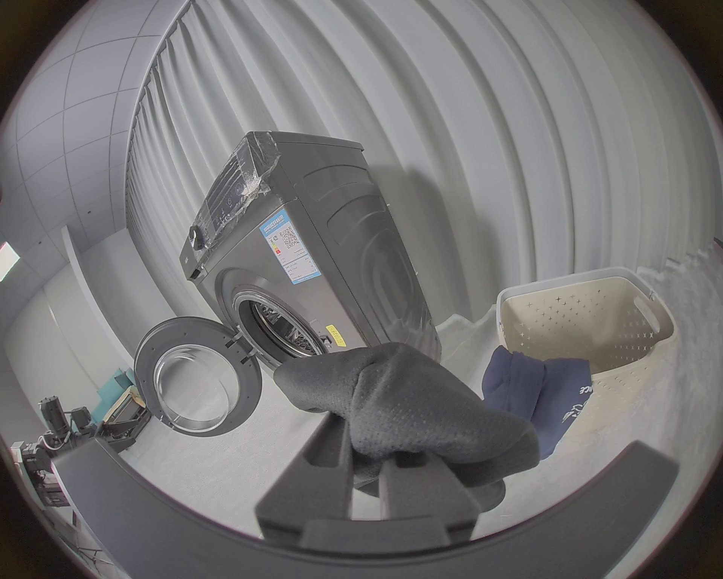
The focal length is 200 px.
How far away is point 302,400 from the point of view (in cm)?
8.7

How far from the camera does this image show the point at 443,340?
0.85m

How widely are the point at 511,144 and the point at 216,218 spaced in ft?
2.82

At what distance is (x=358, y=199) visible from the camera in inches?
16.41

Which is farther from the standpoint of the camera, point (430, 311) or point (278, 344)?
point (430, 311)

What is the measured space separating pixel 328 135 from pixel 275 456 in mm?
1365

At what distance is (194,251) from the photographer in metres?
0.41

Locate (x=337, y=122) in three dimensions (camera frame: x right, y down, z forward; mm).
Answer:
(-87, -589, 559)

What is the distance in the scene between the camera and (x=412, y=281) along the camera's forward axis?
1.948ft

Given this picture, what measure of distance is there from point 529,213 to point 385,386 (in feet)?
2.74

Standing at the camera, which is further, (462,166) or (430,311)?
(430,311)

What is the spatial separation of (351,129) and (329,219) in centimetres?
51.2

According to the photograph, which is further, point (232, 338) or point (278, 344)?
point (278, 344)

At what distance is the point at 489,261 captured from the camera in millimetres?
733

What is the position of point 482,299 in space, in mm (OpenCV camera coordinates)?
(525, 47, 772)

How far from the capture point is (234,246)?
0.33m

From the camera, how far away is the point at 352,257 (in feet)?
1.14
